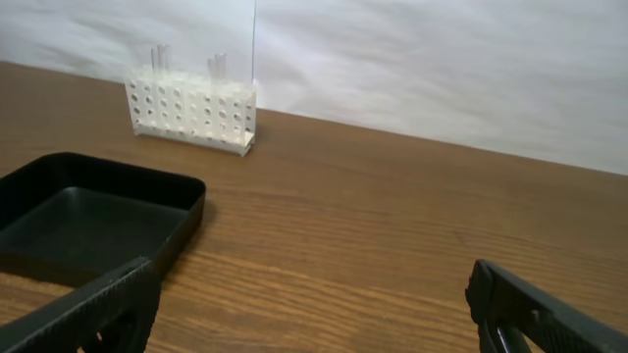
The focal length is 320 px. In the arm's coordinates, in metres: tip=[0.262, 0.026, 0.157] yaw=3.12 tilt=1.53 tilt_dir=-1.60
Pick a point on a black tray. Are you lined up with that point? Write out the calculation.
Black tray: at (96, 212)
Where the gripper would land if lowered vertically: below the picture
Offset right in the picture ≈ -0.220 m
Offset up in the picture ≈ 0.206 m
Picture right, in the arm's axes = (cos(yaw), sin(yaw)) = (cos(3.12), sin(3.12)) = (-1.000, 0.022)
Picture up, in the arm's axes = (-sin(yaw), cos(yaw)) = (-0.022, -1.000)
Move = offset right × picture right + offset up × picture up = -0.220 × (-1.000, 0.022) + 0.206 × (-0.022, -1.000) = (0.215, -0.211) m
Goal = tip + move = (0.262, 0.026) + (0.215, -0.211) = (0.477, -0.185) m
Distance to move = √(0.215² + (-0.211)²) = 0.301 m
Lined up (within 0.02 m)? 0.301 ≥ 0.02, so no
